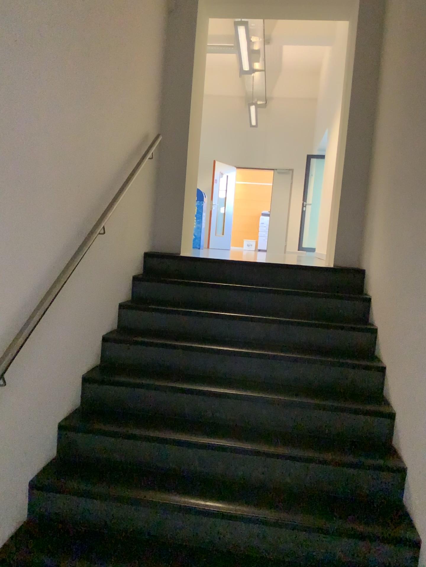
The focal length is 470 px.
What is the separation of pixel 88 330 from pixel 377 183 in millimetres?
2114

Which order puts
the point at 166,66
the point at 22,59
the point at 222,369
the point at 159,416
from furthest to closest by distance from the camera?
the point at 166,66 > the point at 222,369 > the point at 159,416 > the point at 22,59

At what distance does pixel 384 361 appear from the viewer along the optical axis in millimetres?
2666

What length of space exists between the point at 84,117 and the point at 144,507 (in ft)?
5.95

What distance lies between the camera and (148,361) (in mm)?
2801

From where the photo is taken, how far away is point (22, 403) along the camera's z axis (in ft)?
6.30

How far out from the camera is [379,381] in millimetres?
2617

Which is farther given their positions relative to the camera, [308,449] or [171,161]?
[171,161]

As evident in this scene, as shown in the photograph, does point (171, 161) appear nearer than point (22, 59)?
No

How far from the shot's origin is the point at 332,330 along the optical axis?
3025mm

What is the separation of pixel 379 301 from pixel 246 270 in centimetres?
102

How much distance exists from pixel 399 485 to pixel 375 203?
183cm

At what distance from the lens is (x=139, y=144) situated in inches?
125

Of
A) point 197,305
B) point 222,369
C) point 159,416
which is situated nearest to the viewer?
point 159,416

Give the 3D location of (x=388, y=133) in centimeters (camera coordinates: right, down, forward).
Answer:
(110, -90, 295)

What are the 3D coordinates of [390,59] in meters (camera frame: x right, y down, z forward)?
(1.11, -1.35, 2.93)

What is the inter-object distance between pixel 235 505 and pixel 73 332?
3.71 feet

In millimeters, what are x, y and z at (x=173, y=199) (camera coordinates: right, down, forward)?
(-327, -654, 3947)

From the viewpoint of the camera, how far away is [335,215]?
3.72 metres

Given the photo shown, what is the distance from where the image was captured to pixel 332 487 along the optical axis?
7.10ft

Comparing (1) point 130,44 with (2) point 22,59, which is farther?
(1) point 130,44

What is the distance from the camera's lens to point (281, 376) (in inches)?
106

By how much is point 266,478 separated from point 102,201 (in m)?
1.67
